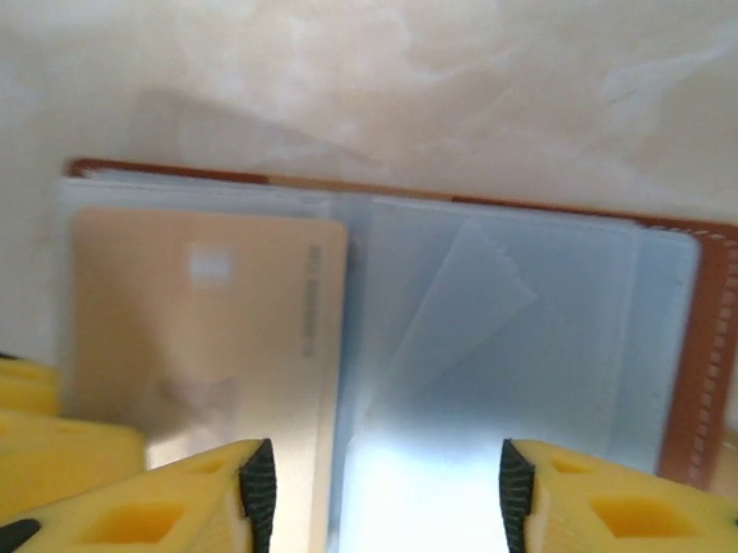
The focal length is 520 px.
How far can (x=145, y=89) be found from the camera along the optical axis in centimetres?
13.3

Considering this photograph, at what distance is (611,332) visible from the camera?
98 millimetres

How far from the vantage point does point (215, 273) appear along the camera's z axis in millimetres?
117

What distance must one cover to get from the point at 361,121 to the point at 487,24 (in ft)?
0.109

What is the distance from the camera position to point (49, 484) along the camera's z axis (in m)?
0.081

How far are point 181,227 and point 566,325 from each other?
8.4 centimetres

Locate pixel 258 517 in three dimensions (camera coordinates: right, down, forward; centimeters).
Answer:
(-1.9, 4.1, 8.9)

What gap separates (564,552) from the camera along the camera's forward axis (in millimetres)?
65

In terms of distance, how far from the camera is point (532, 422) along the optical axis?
0.346ft

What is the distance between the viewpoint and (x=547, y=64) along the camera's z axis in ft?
0.338

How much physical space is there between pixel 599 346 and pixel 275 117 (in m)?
0.087

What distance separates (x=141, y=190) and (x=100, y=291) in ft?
0.080

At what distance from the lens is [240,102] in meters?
0.125

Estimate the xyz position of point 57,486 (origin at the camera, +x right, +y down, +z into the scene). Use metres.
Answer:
(-0.048, 0.033, 0.082)

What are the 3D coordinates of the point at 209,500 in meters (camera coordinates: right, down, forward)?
(-0.021, 0.030, 0.070)

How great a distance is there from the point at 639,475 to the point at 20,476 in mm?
89

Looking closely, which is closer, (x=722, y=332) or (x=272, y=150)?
(x=722, y=332)

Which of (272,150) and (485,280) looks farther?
(272,150)

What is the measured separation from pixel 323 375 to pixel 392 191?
0.145ft

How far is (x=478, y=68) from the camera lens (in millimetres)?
107
